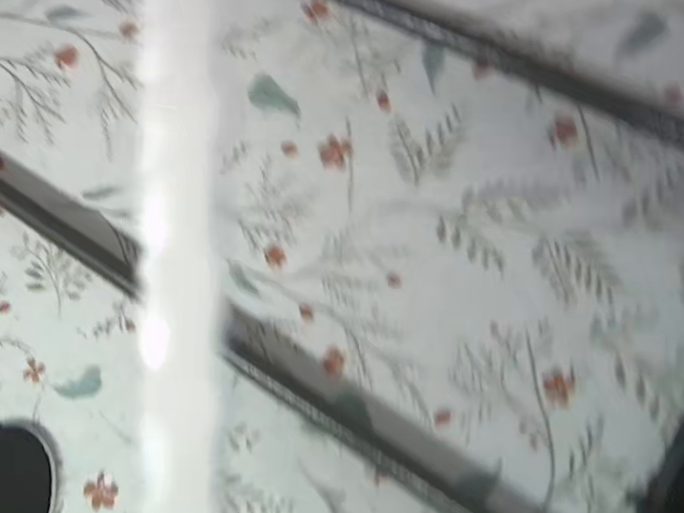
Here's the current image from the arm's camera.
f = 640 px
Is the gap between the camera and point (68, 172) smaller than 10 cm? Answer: no
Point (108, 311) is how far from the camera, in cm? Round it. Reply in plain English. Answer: Seen from the camera, point (108, 311) lies at a depth of 33 cm.
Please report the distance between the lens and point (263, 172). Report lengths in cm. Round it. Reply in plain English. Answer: From where the picture was taken, point (263, 172) is about 35 cm away.
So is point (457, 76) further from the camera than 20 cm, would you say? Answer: yes
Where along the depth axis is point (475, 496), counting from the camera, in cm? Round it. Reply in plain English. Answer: In this image, the depth of point (475, 496) is roughly 31 cm.
